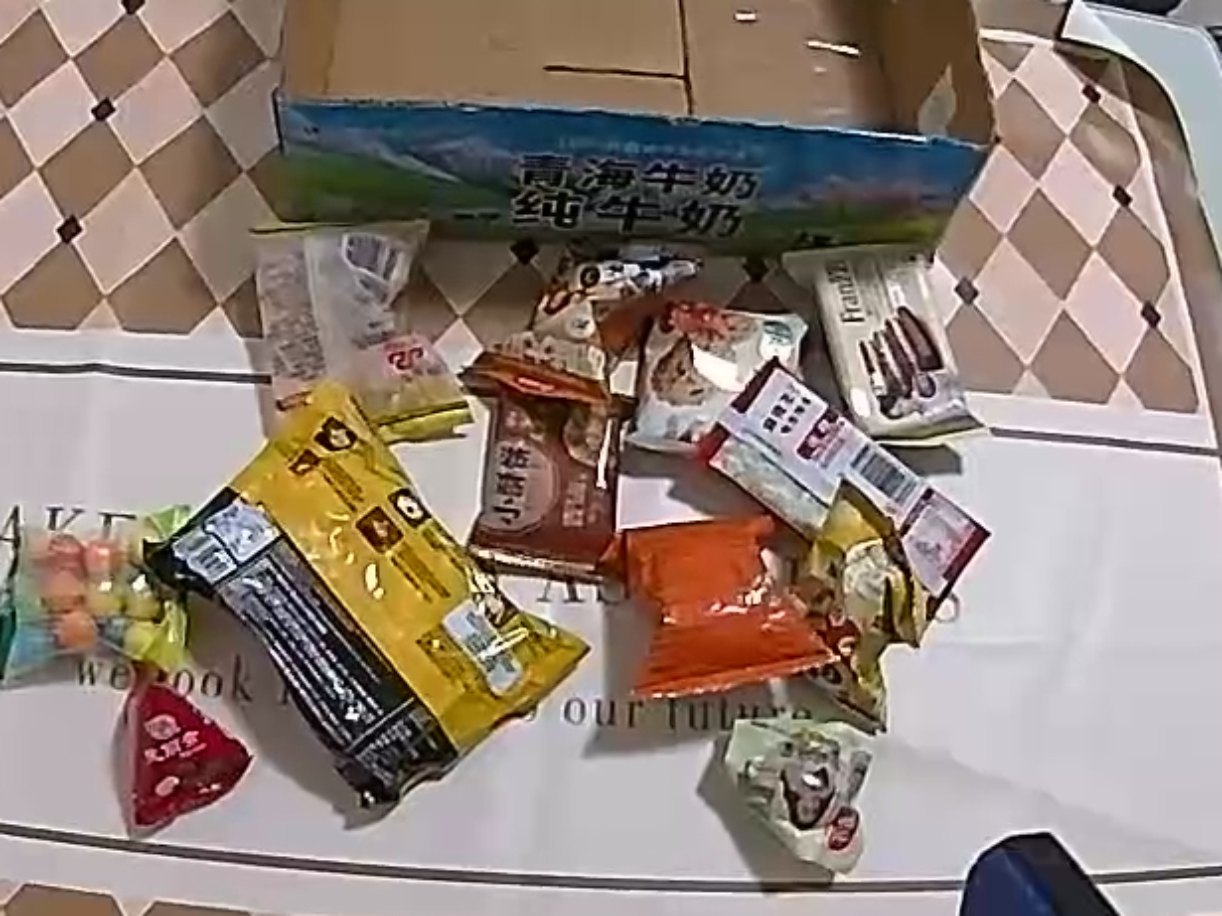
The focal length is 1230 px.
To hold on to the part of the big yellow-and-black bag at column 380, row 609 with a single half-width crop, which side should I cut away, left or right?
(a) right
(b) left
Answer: a
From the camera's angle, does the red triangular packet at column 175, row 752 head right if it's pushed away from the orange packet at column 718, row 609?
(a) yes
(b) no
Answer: b
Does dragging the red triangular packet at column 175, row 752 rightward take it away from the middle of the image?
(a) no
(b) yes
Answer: a
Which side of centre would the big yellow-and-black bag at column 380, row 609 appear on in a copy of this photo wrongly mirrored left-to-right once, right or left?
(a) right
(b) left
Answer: a
